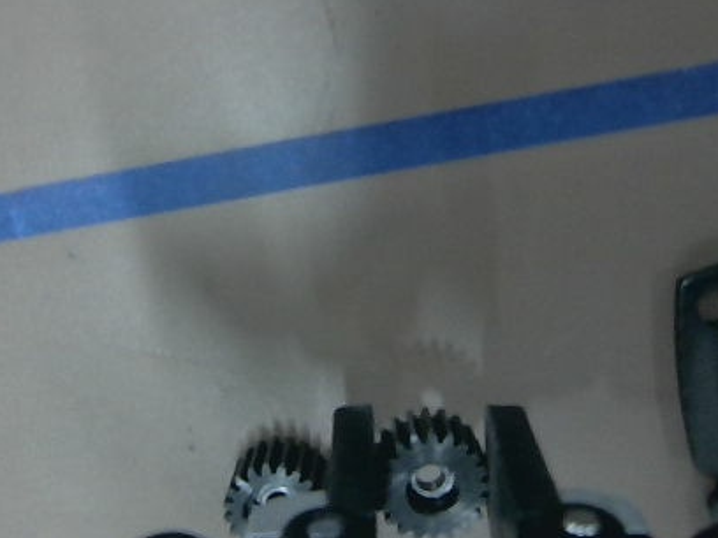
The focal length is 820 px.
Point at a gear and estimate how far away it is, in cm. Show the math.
Location: (437, 461)
Edge pixels: (432, 413), (438, 534)
Size in pixels = √((438 − 432)² + (534 − 413)²) = 121 px
True size ≈ 2.2 cm
Depth = focal length × true size ÷ size in pixels = 820 × 2.2 ÷ 121 = 14.9 cm
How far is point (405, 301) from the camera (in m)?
0.17
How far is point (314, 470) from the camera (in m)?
0.17
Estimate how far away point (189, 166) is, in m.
0.16
